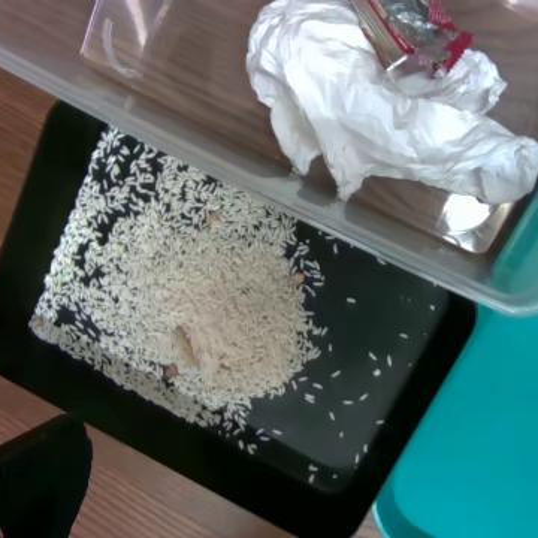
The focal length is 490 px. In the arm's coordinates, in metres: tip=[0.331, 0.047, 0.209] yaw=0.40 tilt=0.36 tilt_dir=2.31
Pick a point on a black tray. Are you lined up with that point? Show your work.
Black tray: pixel (317, 508)
Spot straight below the gripper: (365, 284)
Error right in the image ≈ -0.028 m
Error up in the image ≈ -0.151 m
Image right, in the arm's axes = (cos(yaw), sin(yaw)) = (cos(0.40), sin(0.40)) = (0.921, 0.389)
Image up, in the arm's axes = (-sin(yaw), cos(yaw)) = (-0.389, 0.921)
Move = error right · image right + error up · image up = -0.028 · (0.921, 0.389) + (-0.151) · (-0.389, 0.921) = (0.033, -0.150) m
Target = tip + move = (0.331, 0.047) + (0.033, -0.150) = (0.364, -0.103) m
Distance to move = √(0.033² + (-0.150)²) = 0.154 m
Lined up (within 0.02 m)? 0.154 ≥ 0.02, so no
